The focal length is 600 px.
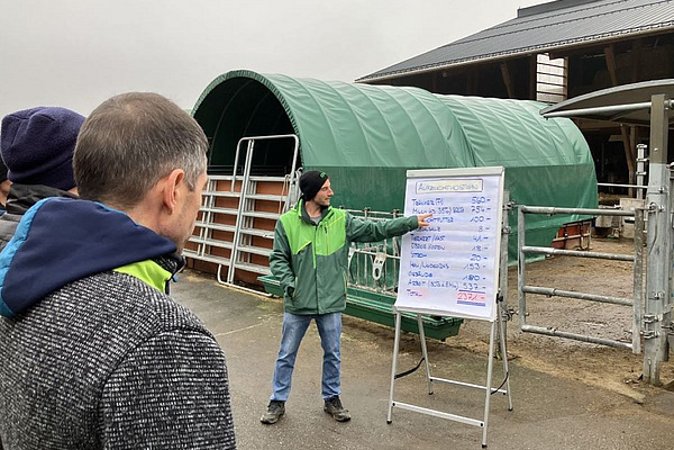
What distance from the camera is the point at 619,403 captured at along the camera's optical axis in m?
4.88

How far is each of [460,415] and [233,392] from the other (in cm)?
190

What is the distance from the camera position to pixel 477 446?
4.14 m

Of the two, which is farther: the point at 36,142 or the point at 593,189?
the point at 593,189

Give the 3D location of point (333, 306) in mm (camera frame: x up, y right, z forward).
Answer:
(-620, -30, 4590)

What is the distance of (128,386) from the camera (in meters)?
0.95

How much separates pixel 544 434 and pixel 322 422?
1595 millimetres

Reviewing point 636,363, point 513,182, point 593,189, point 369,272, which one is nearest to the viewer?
point 636,363

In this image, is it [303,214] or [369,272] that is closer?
[303,214]

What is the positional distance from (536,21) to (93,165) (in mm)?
24368

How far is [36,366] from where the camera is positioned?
3.40ft

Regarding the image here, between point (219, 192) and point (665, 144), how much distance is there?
23.8 ft

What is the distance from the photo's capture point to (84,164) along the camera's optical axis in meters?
1.18

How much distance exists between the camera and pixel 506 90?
801 inches

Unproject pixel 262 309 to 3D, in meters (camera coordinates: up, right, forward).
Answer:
(-1.13, -0.99, 8.02)

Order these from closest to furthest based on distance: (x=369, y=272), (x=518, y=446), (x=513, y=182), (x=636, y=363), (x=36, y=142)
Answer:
(x=36, y=142), (x=518, y=446), (x=636, y=363), (x=369, y=272), (x=513, y=182)

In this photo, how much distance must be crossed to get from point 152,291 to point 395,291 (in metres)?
6.03

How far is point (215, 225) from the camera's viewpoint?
1054 centimetres

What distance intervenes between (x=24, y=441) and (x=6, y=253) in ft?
1.13

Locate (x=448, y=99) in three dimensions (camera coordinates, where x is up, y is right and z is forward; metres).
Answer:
(2.50, 2.23, 12.02)

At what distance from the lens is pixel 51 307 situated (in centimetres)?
105

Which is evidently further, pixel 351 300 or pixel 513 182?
pixel 513 182

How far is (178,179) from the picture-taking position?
1.20 meters
